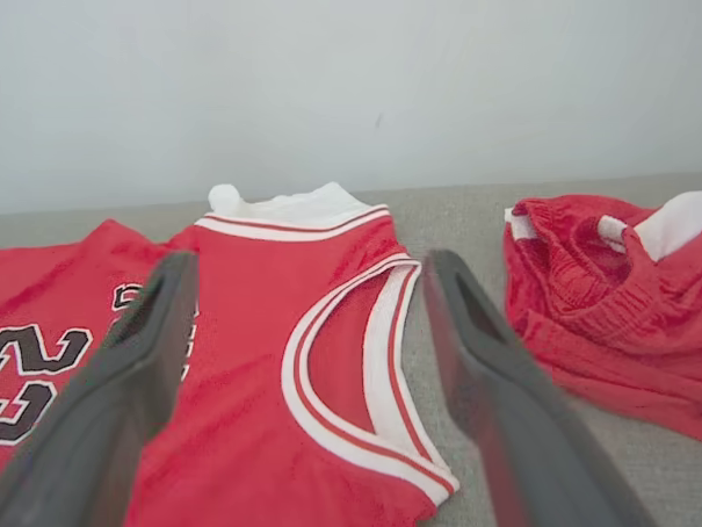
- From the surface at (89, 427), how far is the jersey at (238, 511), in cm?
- 20.3 cm
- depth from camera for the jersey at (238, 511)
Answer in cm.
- 25.3 cm
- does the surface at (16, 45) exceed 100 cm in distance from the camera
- no
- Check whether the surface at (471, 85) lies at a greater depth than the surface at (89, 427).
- yes
